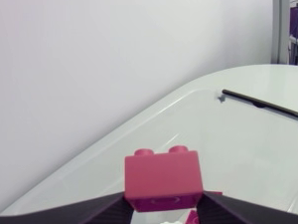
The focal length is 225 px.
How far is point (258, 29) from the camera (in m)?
1.092
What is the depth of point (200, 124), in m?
0.305
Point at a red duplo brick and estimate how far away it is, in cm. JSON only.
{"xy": [163, 176], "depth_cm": 9.7}
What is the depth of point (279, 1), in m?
0.676
